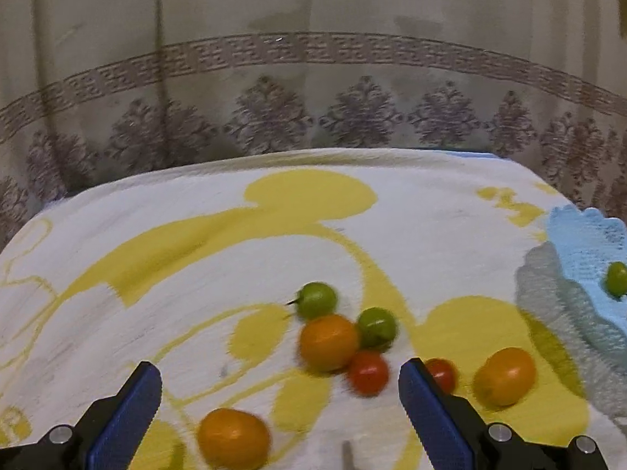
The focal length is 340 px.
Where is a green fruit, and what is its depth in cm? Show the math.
Position in the image: (376, 324)
Edge pixels: (372, 307), (383, 349)
Apparent size = √((383 − 372)² + (349 − 307)²) = 43 px
Real size ≈ 2.9 cm
Distance from the camera = focal length × real size ÷ apparent size = 340 × 2.9 ÷ 43 = 22.9 cm
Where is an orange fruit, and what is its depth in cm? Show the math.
Position in the image: (330, 339)
Edge pixels: (299, 350), (358, 336)
Apparent size = √((358 − 299)² + (350 − 336)²) = 61 px
Real size ≈ 3.8 cm
Distance from the camera = focal length × real size ÷ apparent size = 340 × 3.8 ÷ 61 = 21.2 cm
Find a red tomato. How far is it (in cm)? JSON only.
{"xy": [367, 371], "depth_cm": 19.0}
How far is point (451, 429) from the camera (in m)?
0.073
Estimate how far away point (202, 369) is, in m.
0.218
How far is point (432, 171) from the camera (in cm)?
40.6
